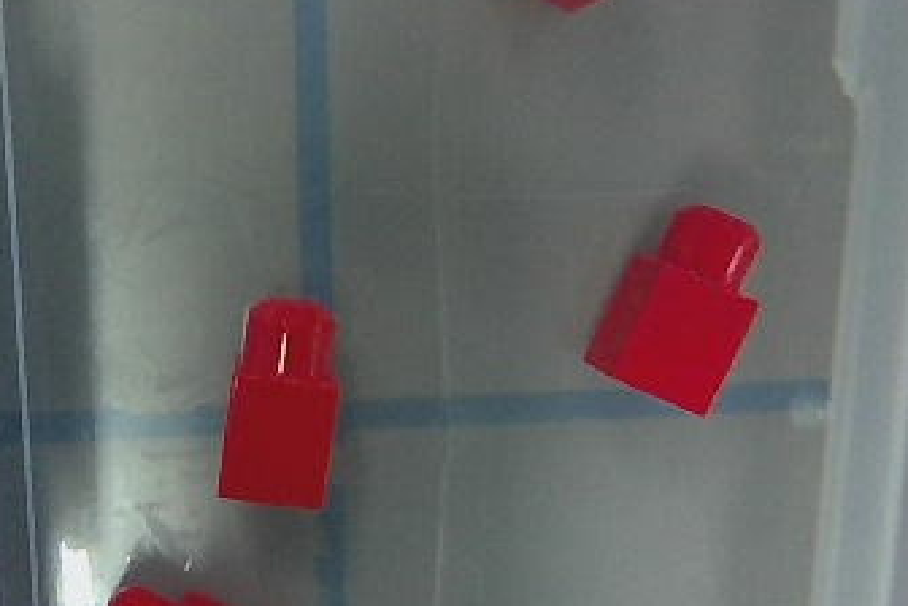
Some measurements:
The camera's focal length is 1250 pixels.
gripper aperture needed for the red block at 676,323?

3.8 cm

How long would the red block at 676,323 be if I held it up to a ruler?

5.6 cm

